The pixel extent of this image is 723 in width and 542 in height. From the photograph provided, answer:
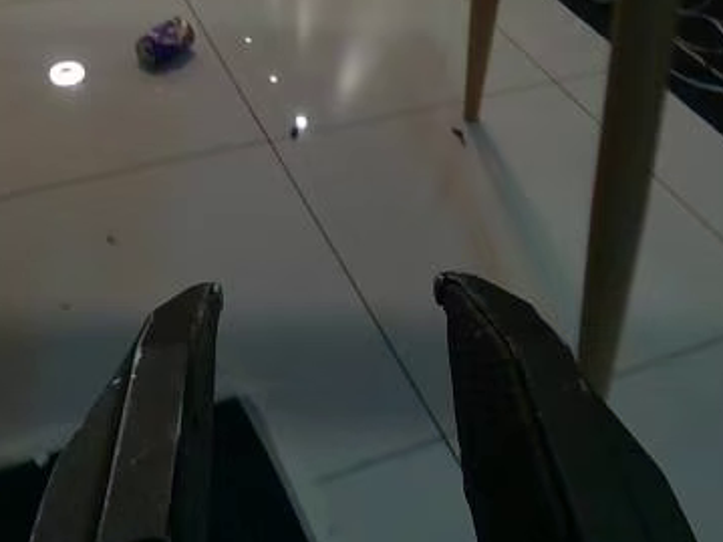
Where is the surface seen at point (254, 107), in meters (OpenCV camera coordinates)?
(-0.176, -0.269, 1.325)

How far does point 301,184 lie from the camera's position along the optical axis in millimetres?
1221

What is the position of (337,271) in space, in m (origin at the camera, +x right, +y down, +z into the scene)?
(-0.034, -0.001, 1.117)

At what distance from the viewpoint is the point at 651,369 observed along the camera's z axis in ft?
3.582

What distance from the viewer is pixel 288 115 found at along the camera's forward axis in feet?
4.336

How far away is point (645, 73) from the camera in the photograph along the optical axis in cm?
68.2

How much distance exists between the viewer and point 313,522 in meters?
0.881

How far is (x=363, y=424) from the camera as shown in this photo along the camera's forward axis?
0.969 m

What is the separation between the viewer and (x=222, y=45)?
142.8cm

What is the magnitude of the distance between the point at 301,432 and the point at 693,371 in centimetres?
51.3

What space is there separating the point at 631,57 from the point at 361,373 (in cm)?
49.8

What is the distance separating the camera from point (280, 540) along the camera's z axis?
862 mm

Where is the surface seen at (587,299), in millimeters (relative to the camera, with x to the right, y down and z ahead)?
(219, 25, 836)

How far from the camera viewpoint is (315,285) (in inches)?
43.07
